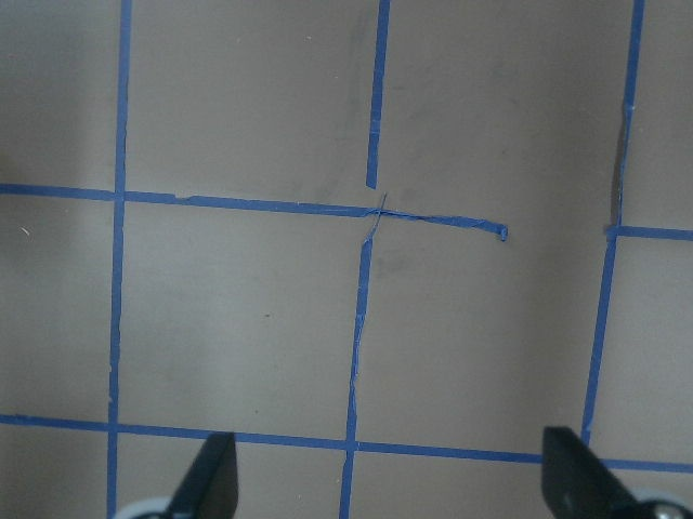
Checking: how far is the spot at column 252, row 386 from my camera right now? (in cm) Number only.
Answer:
51.0
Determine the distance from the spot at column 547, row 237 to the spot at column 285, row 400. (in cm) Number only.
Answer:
30.9
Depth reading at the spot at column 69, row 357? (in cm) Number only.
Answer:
50.9
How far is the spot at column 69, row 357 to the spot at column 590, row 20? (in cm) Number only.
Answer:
60.7
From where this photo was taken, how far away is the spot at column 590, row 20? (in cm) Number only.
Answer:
46.5
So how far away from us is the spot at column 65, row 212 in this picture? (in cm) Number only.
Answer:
49.1
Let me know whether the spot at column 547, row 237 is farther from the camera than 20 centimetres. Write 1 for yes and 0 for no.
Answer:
1
